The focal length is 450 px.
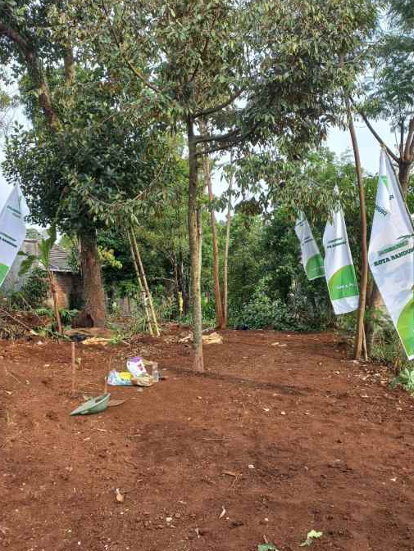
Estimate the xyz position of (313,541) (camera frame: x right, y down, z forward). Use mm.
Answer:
(544, 1361, 2268)

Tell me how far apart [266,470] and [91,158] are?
5908 millimetres

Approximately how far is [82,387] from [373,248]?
12.1 feet

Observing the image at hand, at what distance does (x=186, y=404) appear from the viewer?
4.48 metres

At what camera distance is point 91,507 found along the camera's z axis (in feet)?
8.62

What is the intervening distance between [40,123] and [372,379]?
7.76 metres

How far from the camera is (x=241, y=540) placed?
2290mm

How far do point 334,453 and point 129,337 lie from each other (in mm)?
5632

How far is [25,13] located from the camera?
25.1 ft

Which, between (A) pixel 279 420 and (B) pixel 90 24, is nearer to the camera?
(A) pixel 279 420

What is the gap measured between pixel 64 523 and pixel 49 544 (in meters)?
0.18

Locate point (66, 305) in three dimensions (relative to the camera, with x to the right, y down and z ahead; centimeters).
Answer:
(-443, 96, 1399)

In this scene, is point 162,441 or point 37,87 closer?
point 162,441

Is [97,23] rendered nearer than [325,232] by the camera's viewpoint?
Yes

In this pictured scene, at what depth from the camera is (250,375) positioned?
19.1ft

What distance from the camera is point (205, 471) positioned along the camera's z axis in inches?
123

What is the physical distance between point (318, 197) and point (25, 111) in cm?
832

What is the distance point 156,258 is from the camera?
14.7m

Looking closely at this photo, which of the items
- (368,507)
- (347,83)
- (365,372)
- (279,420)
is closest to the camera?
(368,507)

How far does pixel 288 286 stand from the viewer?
12.1 m

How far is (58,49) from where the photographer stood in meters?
8.40

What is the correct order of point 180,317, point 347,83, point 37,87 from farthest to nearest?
point 180,317
point 37,87
point 347,83

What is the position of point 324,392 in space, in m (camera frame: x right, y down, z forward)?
(1.34, 1.34, 5.09)
